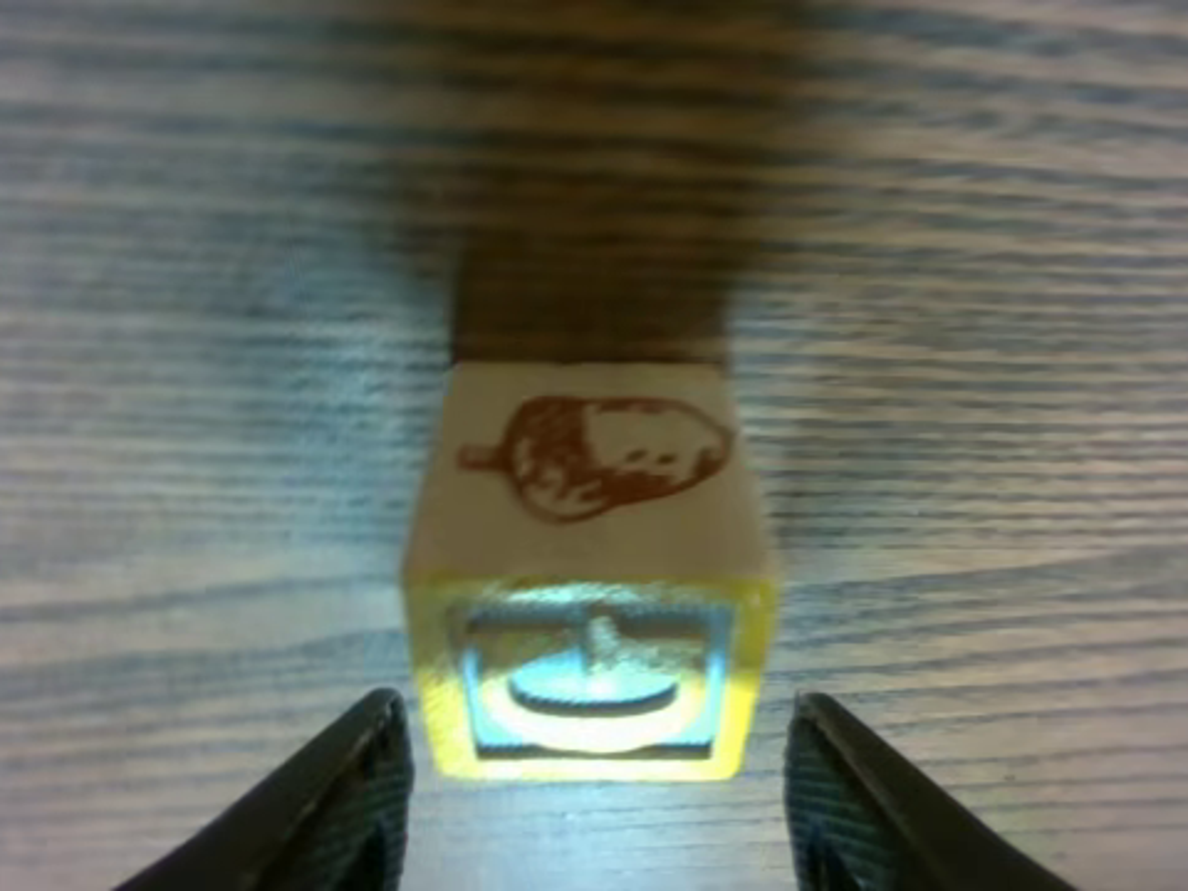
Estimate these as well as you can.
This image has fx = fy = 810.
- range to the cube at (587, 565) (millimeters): 70
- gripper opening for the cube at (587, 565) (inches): 1.3
